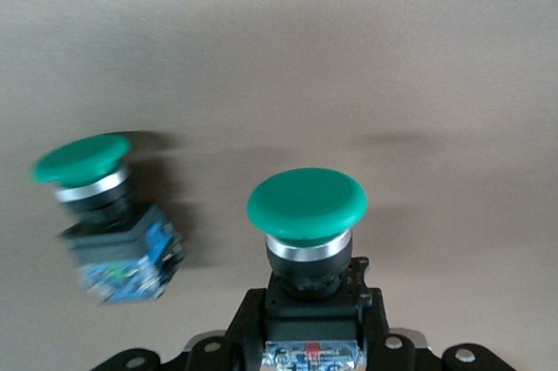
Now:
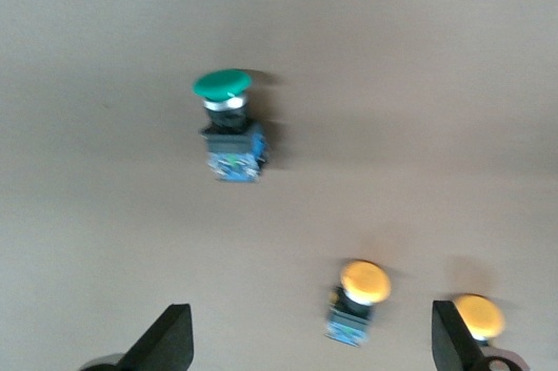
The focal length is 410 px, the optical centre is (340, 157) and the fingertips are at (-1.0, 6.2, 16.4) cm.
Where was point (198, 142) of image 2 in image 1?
[62, 253]
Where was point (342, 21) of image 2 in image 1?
[254, 42]
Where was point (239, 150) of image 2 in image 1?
[125, 257]
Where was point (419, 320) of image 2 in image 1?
out of view
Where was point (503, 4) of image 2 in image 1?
out of view
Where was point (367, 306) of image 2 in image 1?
out of view
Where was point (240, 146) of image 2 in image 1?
[125, 251]
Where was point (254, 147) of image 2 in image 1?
[152, 244]
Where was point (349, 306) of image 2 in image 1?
out of view
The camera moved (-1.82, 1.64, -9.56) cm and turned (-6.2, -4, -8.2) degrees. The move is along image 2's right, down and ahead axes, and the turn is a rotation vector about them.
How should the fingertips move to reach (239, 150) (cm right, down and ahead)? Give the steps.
Same point in image 1: (125, 257)
Lens distortion: small
With the camera's turn undone = (125, 257) rotated by (6.2, 4, 8.2) degrees = (155, 181)
Shift in x = 155 - 239 = -84 px
Pixels from centre = 155 - 340 = -185 px
Depth = (focal length × move right - pixels from centre × move ahead) / shift = (410 × (-1.82) - (-185) × (-9.56)) / (-84) = (-746.2 - 1768.6) / (-84) = -2514.8 / (-84) = 29.9 cm
Right of the camera = (x - centre x) × depth / focal length = (239 - 340) × 29.9 / 410 = -7.4 cm
Down from the camera = (y - centre y) × depth / focal length = (150 - 157) × 29.9 / 410 = -0.5 cm
From the fingertips = (right, down, depth) - fingertips = (-7.4, -0.5, 29.9) - (-1.0, 6.2, 16.4) = (-6.4, -6.7, 13.5) cm
Between the fingers? no
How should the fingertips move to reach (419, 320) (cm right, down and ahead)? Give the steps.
Same point in image 1: out of view, so can't triangulate
Estimated depth ≈ 38.5 cm
Right of the camera = (x - centre x) × depth / focal length = (419 - 340) × 38.5 / 410 = 7.4 cm
Down from the camera = (y - centre y) × depth / focal length = (320 - 157) × 38.5 / 410 = 15.3 cm
From the fingertips = (right, down, depth) - fingertips = (7.4, 15.3, 38.5) - (-1.0, 6.2, 16.4) = (8.4, 9.1, 22.1) cm
Between the fingers? no
